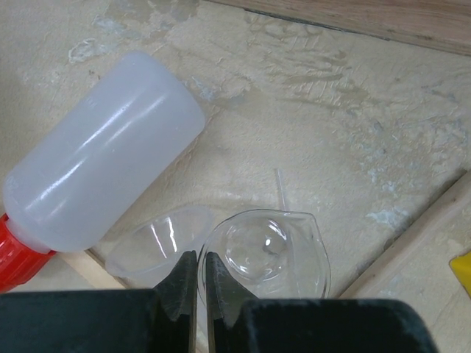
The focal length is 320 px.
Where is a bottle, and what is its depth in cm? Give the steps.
Location: (76, 182)
Opposite edges: (41, 142), (112, 224)
Size in pixels = sqrt((112 - 41)**2 + (224 - 142)**2) = 108 px
True size ~ 5.5 cm
Depth = focal length * true size / size in pixels = 320 * 5.5 / 108 = 16.3 cm
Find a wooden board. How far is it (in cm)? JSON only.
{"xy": [464, 27], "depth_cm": 20.9}
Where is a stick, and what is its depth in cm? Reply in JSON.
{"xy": [458, 196], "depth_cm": 20.6}
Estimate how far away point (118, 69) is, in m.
0.161
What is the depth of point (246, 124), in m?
0.212
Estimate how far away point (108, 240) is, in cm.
20.3
